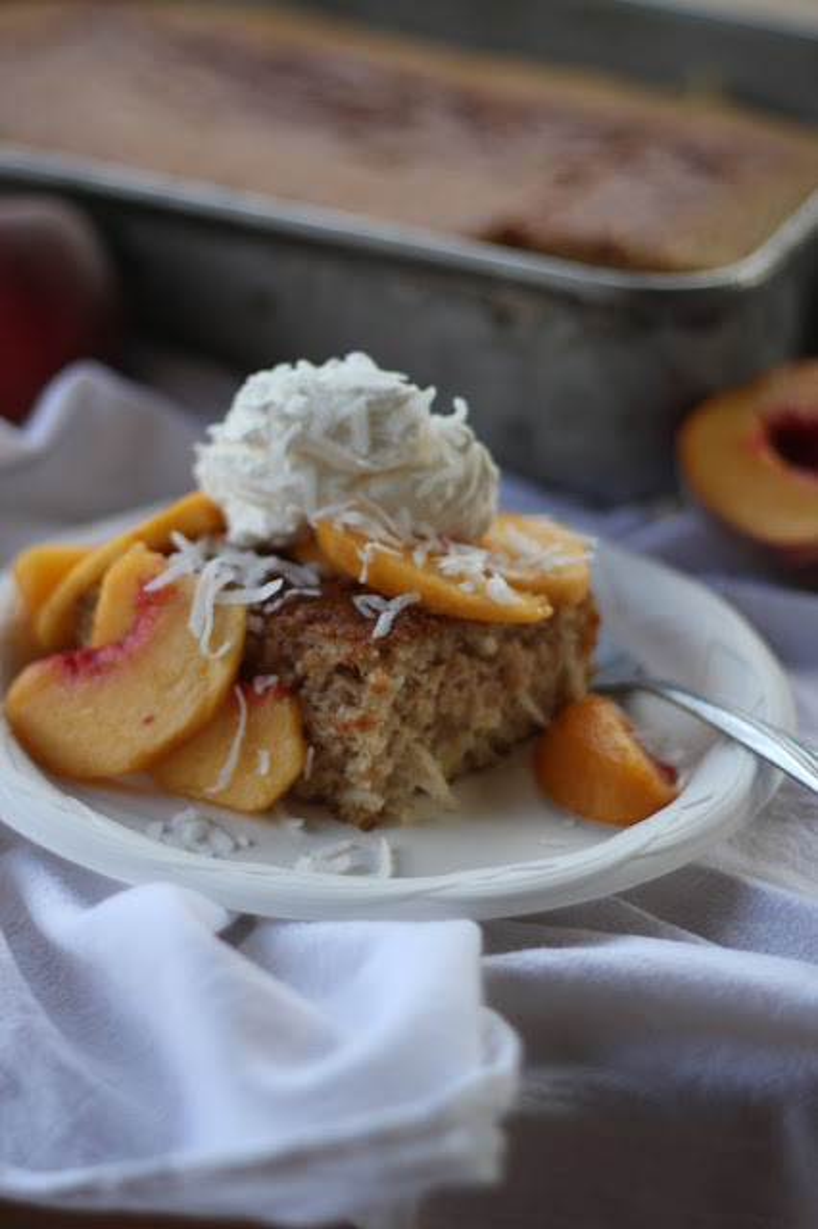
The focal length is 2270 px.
[request] Jaw opening for the shredded coconut flake located at <235, 746> in cm? Number only.
[reply] 0.2
[request] Distance of the fresh peach wedge located at <425, 578> from the lens in cm? Number only.
[reply] 44.4
[request] distance camera the whipped cream dollop located at <344, 457>
Use cm. Number only.
[reply] 45.2
[request] Can you estimate how long the shredded coconut flake located at <235, 746> is in cm? Number only.
[reply] 2.1
[request] From the camera, how far is the shredded coconut flake located at <235, 746> in cm? Number only.
[reply] 44.4
[request] Longest visible extent of the whipped cream dollop located at <344, 457> in cm? Number only.
[reply] 6.0
